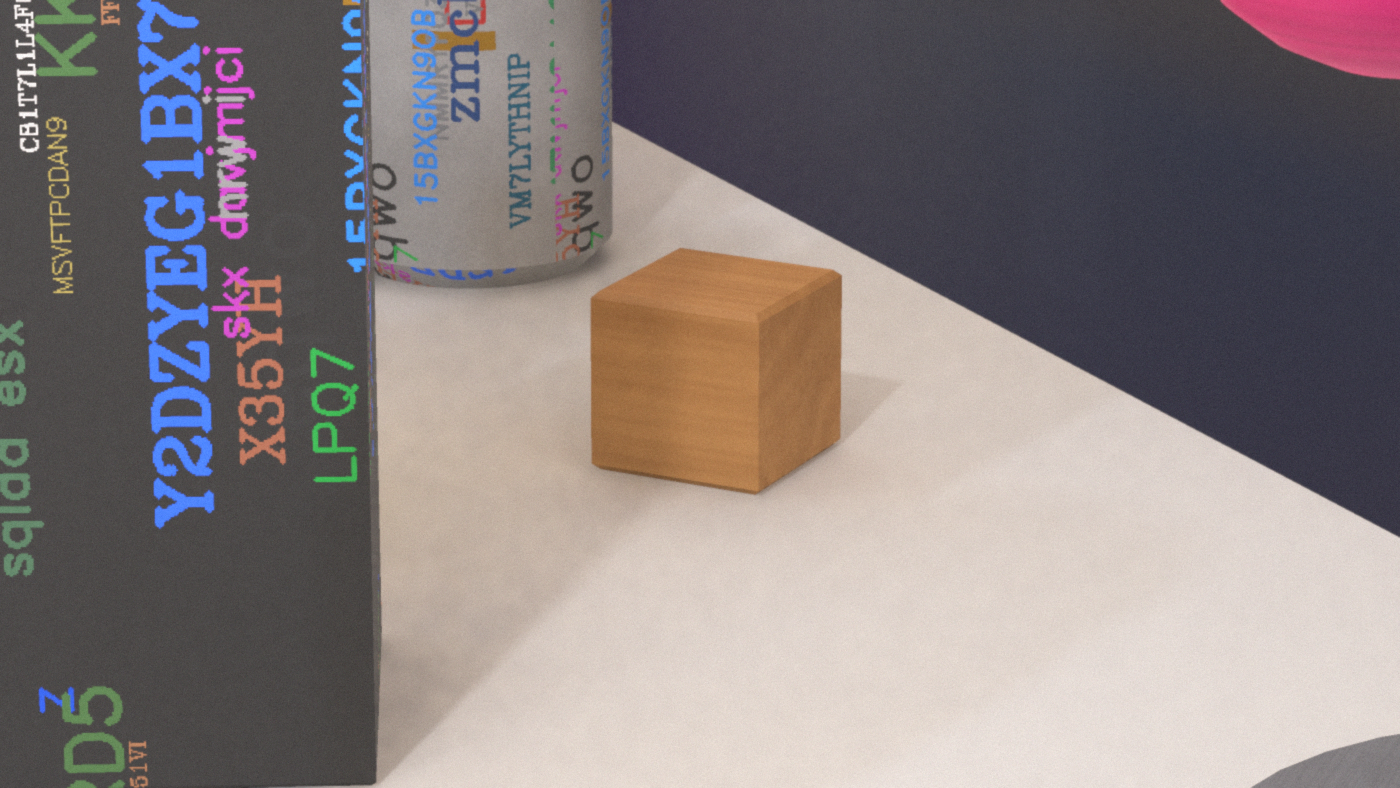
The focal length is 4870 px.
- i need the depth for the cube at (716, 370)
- 94.0 centimetres
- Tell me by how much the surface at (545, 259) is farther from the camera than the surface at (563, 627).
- 20.1 centimetres
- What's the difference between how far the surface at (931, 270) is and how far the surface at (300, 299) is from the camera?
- 55.6 centimetres
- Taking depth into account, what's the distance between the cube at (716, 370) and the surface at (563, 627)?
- 8.4 centimetres
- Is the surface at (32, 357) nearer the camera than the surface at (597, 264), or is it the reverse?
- the surface at (32, 357)
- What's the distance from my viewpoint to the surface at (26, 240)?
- 77.2 centimetres
